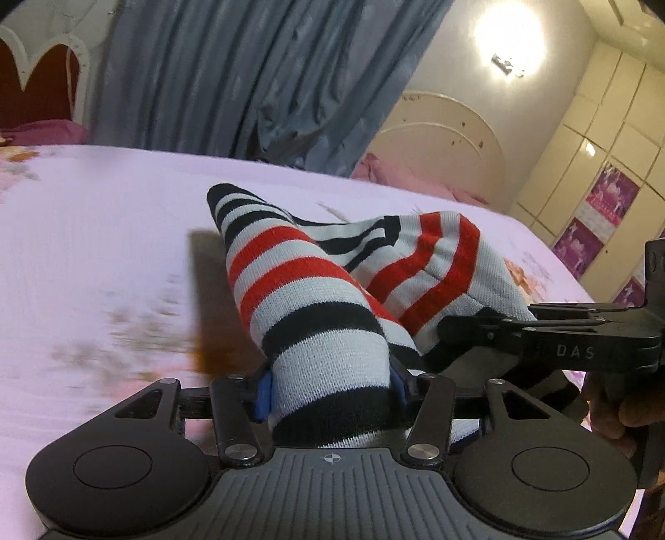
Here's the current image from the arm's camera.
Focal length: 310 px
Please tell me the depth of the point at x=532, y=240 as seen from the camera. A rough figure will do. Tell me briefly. 854mm.
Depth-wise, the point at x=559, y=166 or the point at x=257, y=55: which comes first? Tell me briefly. The point at x=257, y=55 is nearer the lens.
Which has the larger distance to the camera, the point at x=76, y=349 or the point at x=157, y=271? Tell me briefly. I think the point at x=157, y=271.
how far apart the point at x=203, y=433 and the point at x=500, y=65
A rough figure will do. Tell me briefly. Looks like 2480mm.
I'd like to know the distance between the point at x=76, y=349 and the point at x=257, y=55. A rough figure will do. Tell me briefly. roughly 1455mm
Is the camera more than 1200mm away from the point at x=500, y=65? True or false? True.
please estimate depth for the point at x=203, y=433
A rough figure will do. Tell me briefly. It's roughly 165mm from the lens.
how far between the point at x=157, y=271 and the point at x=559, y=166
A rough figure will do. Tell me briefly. Around 3180mm.
